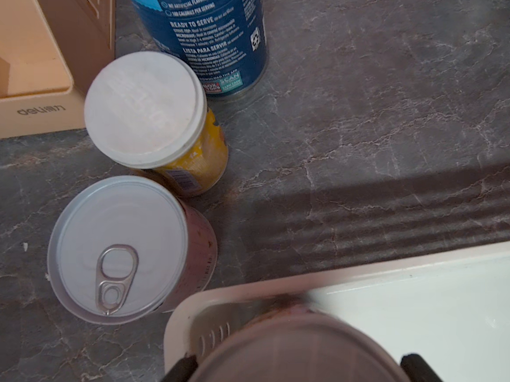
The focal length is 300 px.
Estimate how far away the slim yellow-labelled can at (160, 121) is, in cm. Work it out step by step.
Physical size ≈ 6.1 cm
Edges: (136, 168), (189, 67)
Size in pixels = √((189 - 136)² + (168 - 67)²) = 114 px
Distance = focal length × physical size / size in pixels = 300 × 6.1 / 114 = 16.1 cm
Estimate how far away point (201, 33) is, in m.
0.180
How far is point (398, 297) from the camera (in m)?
0.211
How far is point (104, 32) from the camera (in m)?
0.248
